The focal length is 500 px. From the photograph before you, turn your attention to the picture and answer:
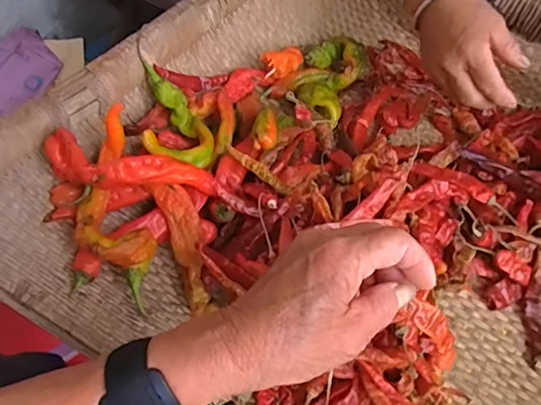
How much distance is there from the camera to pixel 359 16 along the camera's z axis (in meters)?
0.674

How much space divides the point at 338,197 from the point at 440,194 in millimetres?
102

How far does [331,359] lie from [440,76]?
0.342 metres

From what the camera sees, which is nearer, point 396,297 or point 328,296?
point 328,296

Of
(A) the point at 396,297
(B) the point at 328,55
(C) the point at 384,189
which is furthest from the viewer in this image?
(B) the point at 328,55

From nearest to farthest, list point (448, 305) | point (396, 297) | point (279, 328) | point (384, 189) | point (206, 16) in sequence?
1. point (279, 328)
2. point (396, 297)
3. point (384, 189)
4. point (448, 305)
5. point (206, 16)

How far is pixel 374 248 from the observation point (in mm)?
271

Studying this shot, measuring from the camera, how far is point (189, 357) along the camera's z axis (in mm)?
251

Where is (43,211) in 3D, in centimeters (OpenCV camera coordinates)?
(-19.9, 0.8, 42.1)

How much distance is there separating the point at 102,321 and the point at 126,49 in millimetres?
251

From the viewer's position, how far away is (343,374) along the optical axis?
36.2 centimetres

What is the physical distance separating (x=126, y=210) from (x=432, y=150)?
1.023 feet

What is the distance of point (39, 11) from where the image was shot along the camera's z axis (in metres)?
0.898

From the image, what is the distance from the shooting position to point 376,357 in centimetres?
36.9

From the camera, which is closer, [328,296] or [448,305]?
[328,296]

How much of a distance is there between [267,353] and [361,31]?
53.4cm

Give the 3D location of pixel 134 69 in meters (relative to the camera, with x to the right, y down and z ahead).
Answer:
(-0.131, -0.129, 0.470)

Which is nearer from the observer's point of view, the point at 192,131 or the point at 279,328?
the point at 279,328

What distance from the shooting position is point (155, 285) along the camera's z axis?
43.1 centimetres

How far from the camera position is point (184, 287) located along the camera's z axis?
433mm

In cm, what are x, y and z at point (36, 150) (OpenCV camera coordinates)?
(-20.5, -4.6, 42.0)

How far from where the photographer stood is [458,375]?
1.406 ft

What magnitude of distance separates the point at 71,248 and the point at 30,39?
0.563 metres
